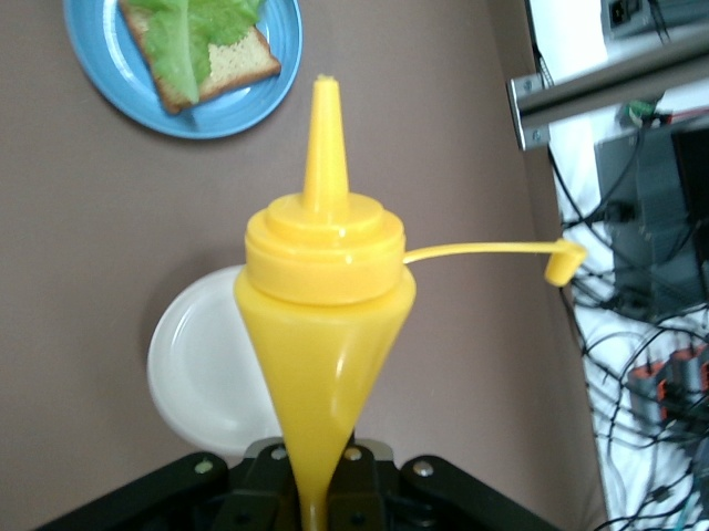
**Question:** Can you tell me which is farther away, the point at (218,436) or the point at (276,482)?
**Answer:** the point at (218,436)

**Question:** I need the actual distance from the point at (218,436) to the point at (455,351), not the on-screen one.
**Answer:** about 288 mm

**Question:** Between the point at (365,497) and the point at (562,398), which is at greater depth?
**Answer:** the point at (562,398)

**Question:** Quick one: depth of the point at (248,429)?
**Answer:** about 458 mm

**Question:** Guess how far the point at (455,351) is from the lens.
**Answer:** about 527 mm

